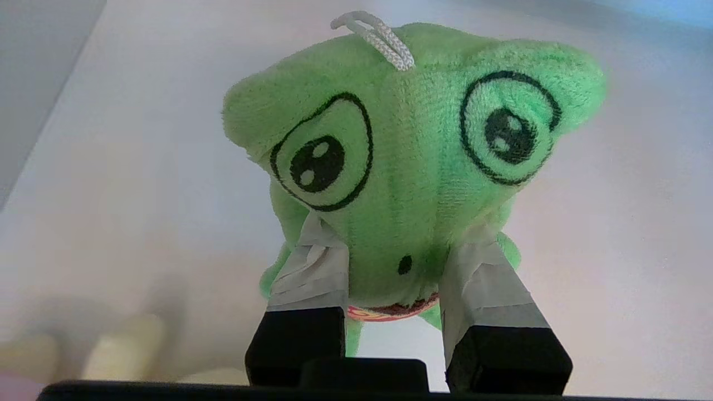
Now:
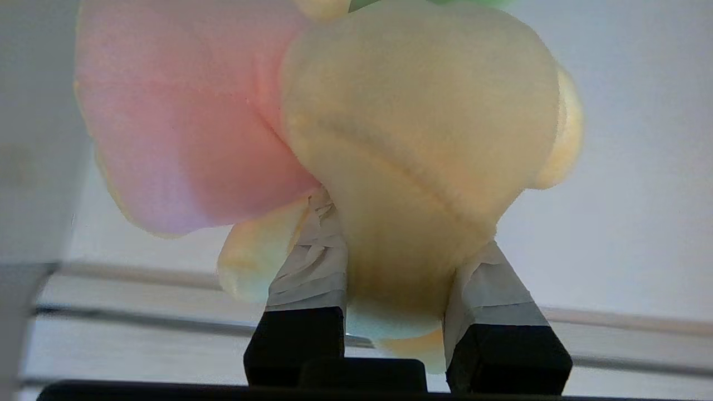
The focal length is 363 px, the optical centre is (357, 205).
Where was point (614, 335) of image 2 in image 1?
out of view
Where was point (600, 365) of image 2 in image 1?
out of view
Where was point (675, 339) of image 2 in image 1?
out of view
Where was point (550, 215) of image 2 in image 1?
[422, 346]
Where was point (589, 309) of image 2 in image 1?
out of view
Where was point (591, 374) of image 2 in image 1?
out of view
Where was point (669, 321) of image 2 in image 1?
out of view
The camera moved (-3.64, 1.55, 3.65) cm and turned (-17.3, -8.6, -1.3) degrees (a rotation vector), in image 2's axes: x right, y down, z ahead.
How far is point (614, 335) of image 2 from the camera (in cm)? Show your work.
In image 1: out of view, so can't triangulate
Estimated depth ≈ 21.8 cm
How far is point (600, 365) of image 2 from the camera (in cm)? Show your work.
In image 1: out of view, so can't triangulate
Estimated depth ≈ 21.4 cm
